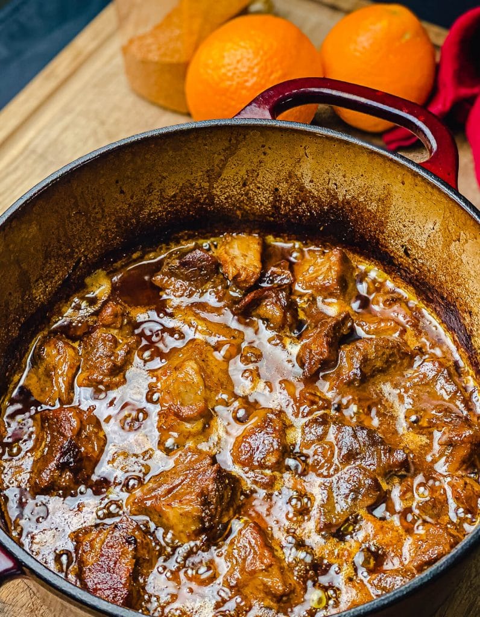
The real-world distance between the orange at (x=248, y=67) and the braised meat chunk at (x=190, y=497) is approximately twenty-six centimetres.
The distance between the lens and the orange at (x=248, y=67) is sixty-one centimetres.
From the viewpoint of this photo, the enameled pot handle at (x=365, y=105) is fifty-three centimetres away.
The distance between the lens and the braised meat chunk at (x=190, y=497) is forty-eight centimetres.
Between the surface at (x=410, y=277) and the surface at (x=69, y=504), the nearer to the camera turns out to be the surface at (x=69, y=504).
The camera sees the surface at (x=99, y=517) at a depth of forty-nine centimetres.
